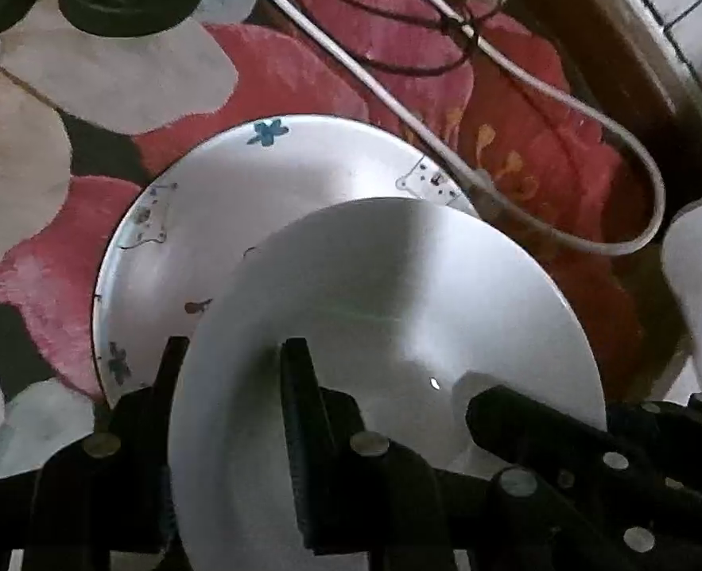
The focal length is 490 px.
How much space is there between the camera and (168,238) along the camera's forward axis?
0.652ft

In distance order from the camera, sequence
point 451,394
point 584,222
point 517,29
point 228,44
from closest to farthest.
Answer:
point 451,394 < point 228,44 < point 584,222 < point 517,29

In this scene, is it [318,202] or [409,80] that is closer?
[318,202]

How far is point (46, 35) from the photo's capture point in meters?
0.223

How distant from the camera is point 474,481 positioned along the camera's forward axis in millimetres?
83

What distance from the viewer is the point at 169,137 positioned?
246mm

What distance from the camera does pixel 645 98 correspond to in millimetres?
407

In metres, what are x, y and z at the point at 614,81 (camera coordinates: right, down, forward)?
(0.284, -0.193, 0.421)

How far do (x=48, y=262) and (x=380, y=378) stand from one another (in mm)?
170

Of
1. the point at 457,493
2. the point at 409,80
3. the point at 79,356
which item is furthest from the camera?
the point at 409,80

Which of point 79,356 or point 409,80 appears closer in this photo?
point 79,356

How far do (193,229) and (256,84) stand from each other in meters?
0.122

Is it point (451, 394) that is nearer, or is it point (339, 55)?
point (451, 394)

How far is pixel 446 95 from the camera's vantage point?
34.5 centimetres

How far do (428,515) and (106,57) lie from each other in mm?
283

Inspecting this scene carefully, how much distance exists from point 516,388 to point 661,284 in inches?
14.62

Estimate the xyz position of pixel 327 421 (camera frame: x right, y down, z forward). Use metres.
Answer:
(-0.004, 0.026, 0.093)

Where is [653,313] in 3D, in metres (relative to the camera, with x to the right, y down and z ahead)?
(0.287, 0.034, 0.396)

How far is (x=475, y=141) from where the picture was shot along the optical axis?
0.346 metres

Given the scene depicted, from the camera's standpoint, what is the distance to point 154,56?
0.252 meters

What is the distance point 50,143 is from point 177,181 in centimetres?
9.6

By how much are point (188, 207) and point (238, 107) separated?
0.099 meters

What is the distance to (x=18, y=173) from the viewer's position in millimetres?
205
